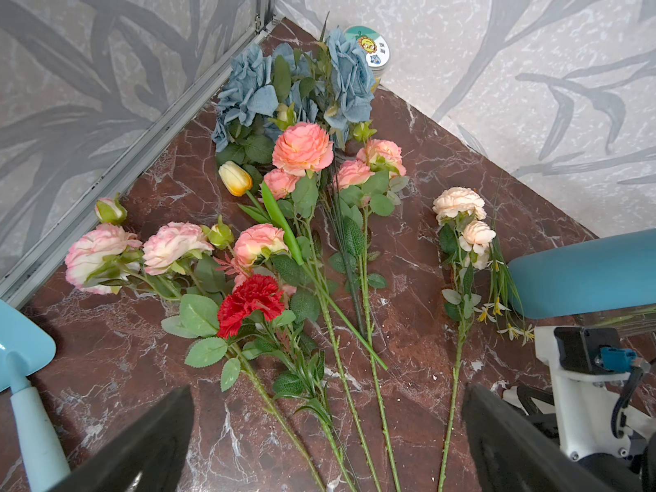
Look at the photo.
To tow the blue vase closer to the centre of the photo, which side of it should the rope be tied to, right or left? left
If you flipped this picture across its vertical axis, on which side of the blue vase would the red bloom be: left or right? right
